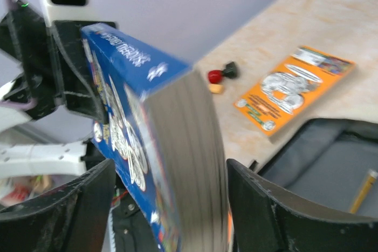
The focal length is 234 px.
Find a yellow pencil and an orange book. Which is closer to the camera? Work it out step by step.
Yellow pencil: pixel (362, 190), depth ≈ 31.5 cm
Orange book: pixel (293, 86), depth ≈ 45.3 cm
Depths: 31.5 < 45.3
Closer: yellow pencil
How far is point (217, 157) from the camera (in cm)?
12.2
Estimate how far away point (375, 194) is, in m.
0.31
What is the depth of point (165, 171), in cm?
11.5
